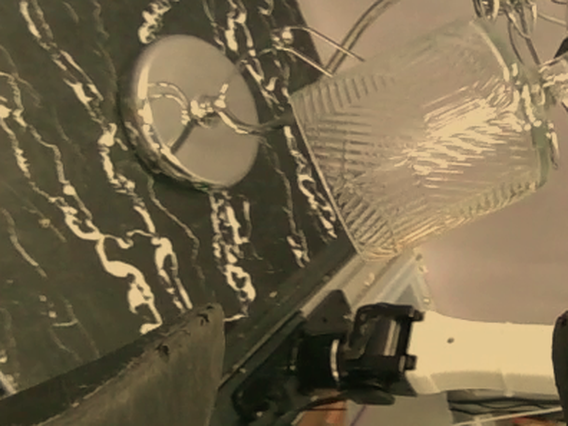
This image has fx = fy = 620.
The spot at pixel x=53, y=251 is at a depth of 481 mm.
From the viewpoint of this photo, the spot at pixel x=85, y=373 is 105 mm away.
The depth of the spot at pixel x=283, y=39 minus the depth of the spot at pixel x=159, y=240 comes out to 177 mm.
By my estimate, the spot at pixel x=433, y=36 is 205 mm from the camera.
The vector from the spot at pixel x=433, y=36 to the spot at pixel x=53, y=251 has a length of 359 mm.
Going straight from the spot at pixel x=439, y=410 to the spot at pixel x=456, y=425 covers 53 mm.
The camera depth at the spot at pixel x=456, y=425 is 882 mm.
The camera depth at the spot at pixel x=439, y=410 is 856 mm.
